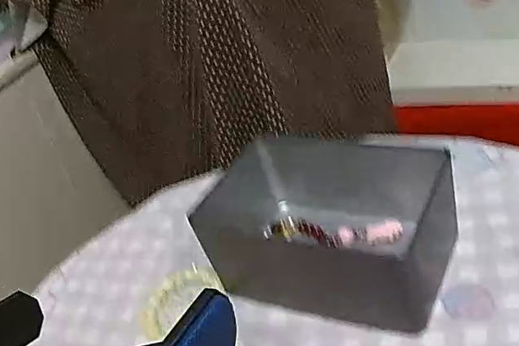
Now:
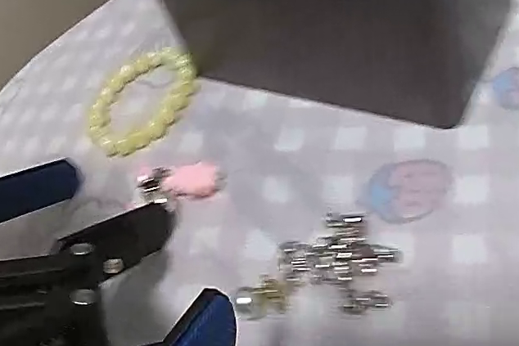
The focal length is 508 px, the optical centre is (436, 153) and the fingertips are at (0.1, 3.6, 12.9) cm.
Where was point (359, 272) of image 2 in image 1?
out of view
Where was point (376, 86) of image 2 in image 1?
[363, 306]
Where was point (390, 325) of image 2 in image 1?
out of view
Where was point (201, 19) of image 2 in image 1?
[231, 258]
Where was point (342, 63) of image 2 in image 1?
[341, 296]
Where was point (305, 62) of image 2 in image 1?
[311, 289]
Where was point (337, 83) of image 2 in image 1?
[336, 303]
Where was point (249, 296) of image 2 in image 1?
out of view
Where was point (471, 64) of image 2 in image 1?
[429, 287]
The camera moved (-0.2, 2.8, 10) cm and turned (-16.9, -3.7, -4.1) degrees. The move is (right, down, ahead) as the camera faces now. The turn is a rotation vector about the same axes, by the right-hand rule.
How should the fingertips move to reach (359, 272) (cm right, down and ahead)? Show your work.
Same point in image 1: out of view, so can't triangulate
Depth by eye ≈ 16.0 cm
Right of the camera ≈ -2.5 cm
Down from the camera ≈ 3.9 cm
Offset = (right, down, depth) - fingertips = (-2.5, 3.9, 16.0) - (0.1, 3.6, 12.9) = (-2.6, 0.3, 3.1) cm
Between the fingers? no
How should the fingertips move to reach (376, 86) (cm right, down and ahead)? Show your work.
Same point in image 1: (363, 306)
Lens distortion: too large to triangulate
Depth by eye ≈ 19.0 cm
Right of the camera = (x - centre x) * depth / focal length = (376 - 436) * 19.0 / 508 = -2.2 cm
Down from the camera = (y - centre y) * depth / focal length = (86 - 153) * 19.0 / 508 = -2.5 cm
Offset = (right, down, depth) - fingertips = (-2.2, -2.5, 19.0) - (0.1, 3.6, 12.9) = (-2.3, -6.1, 6.1) cm
Between the fingers? no
